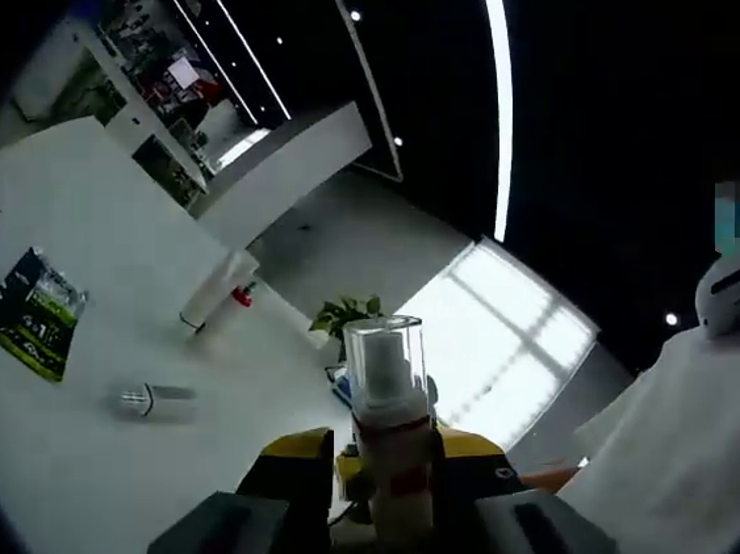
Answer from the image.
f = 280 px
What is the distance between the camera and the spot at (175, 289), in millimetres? 469 millimetres
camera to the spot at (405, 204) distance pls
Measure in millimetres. 3341 millimetres
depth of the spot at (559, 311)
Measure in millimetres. 2265 millimetres
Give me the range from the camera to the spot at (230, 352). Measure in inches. 19.6 inches
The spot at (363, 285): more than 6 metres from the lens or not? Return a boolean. False
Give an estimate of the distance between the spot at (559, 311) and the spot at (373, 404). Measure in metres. 2.868 metres
